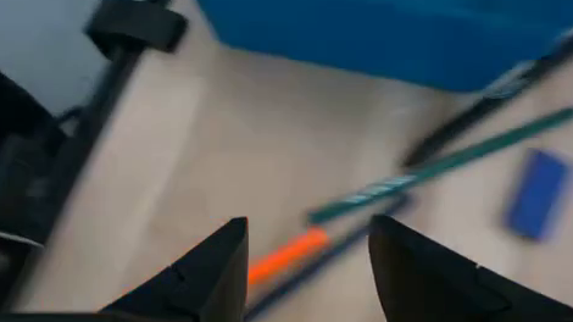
To shift a zoomed-in viewing window from the orange pencil near (x=287, y=256) over to the blue eraser near (x=538, y=192), would the window move right or left?
Right
Which image half, right or left, should the arm drop a lid in so it is on the other side from the blue eraser near (x=538, y=192)?
Left
Going left to right through the image, is the orange pencil near (x=287, y=256) the first of the orange pencil near (x=287, y=256) and the green pencil near (x=451, y=162) you would count?
Yes
